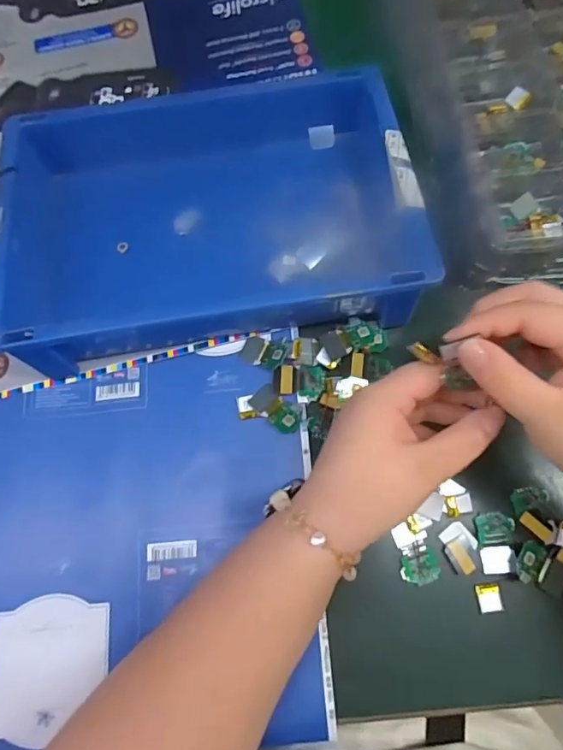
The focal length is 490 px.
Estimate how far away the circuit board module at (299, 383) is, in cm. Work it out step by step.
Opposite edges: (272, 382), (326, 382)
Physical span ~ 4.0 cm
Span in the image = 326 - 272 = 54 px
Distance from the camera = focal length * physical span / span in the image = 490 * 4.0 / 54 = 36.3 cm
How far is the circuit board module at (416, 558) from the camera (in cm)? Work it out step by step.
Opposite edges: (407, 522), (421, 586)
Physical span ~ 4.4 cm
Span in the image = sqrt((421 - 407)**2 + (586 - 522)**2) = 66 px
Distance from the camera = focal length * physical span / span in the image = 490 * 4.4 / 66 = 32.7 cm
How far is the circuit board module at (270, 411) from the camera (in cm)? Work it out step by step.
Opposite edges: (237, 398), (301, 421)
Physical span ~ 5.0 cm
Span in the image = sqrt((301 - 237)**2 + (421 - 398)**2) = 68 px
Distance from the camera = focal length * physical span / span in the image = 490 * 5.0 / 68 = 36.0 cm
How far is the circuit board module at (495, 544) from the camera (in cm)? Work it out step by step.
Opposite edges: (494, 511), (496, 576)
Physical span ~ 4.3 cm
Span in the image = sqrt((496 - 494)**2 + (576 - 511)**2) = 65 px
Distance from the camera = focal length * physical span / span in the image = 490 * 4.3 / 65 = 32.4 cm
